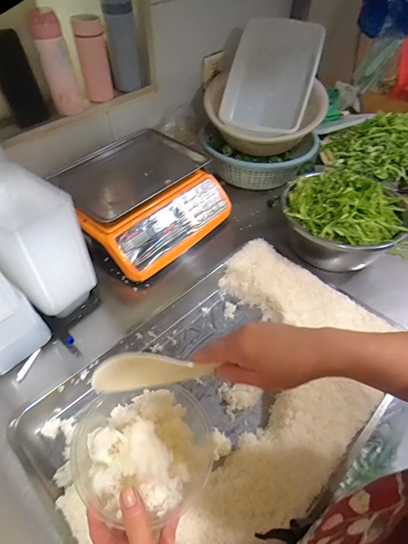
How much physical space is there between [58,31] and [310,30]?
645 millimetres

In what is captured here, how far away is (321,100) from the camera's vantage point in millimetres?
926

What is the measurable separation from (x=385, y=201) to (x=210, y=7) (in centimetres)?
128.9

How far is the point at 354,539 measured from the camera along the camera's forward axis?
8.39 inches

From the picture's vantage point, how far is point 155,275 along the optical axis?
0.76 meters

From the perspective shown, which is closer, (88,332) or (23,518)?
(23,518)

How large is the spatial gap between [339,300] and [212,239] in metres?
0.38

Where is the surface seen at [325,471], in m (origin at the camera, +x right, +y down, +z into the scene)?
(0.166, 0.271, 0.456)

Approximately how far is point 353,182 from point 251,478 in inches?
23.28

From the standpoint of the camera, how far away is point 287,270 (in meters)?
0.70

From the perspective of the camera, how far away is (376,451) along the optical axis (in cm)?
106.5

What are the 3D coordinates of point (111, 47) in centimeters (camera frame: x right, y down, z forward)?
(-22.0, -53.1, 79.3)

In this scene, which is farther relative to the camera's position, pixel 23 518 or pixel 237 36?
pixel 237 36

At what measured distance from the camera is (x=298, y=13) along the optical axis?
1.27m

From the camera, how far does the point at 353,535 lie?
21.7cm

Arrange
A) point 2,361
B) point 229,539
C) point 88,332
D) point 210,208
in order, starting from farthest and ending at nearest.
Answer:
1. point 210,208
2. point 88,332
3. point 2,361
4. point 229,539

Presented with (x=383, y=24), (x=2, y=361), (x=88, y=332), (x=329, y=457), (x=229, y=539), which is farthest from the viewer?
(x=383, y=24)

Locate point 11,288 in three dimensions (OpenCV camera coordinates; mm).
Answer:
(-308, 26, 535)

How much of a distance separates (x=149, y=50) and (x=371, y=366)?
34.69 inches

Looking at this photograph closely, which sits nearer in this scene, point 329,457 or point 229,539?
point 229,539

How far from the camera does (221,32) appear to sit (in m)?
1.52

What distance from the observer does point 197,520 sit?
42.2 centimetres

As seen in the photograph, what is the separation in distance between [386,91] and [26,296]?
1.27 m
